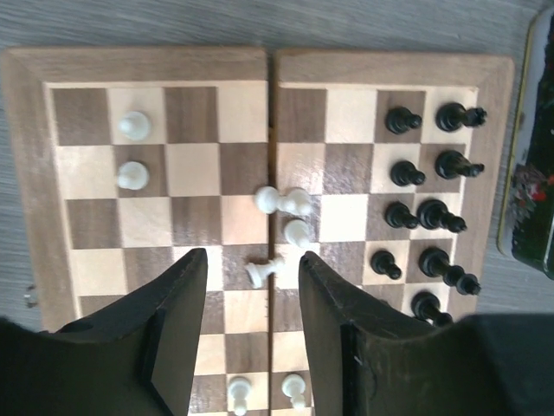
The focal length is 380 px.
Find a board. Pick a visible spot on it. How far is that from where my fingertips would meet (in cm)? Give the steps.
Where the fingertips would meet: at (250, 258), depth ≈ 14.9 cm
Board: at (339, 87), depth ≈ 21.4 cm
Forward = object depth - fingertip depth = 21.4 - 14.9 = 6.5 cm
Right of the fingertips ≈ 5.0 cm
Down from the fingertips ≈ -9.0 cm
Total distance = √(forward² + right² + down²) = √(6.5² + 5.0² + (-9.0)²) = 12.2 cm
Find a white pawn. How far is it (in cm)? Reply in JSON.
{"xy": [293, 383], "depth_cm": 25.2}
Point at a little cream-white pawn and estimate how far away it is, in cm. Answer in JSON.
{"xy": [258, 270], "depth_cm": 22.2}
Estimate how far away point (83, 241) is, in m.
0.22
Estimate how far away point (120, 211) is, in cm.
22.0
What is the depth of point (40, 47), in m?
0.20
